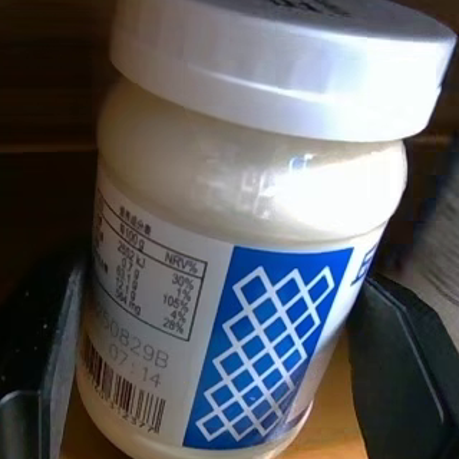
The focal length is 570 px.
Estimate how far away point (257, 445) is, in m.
0.10
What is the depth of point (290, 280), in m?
0.08
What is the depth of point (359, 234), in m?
0.08
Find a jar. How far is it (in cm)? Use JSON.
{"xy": [267, 98], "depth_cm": 6.9}
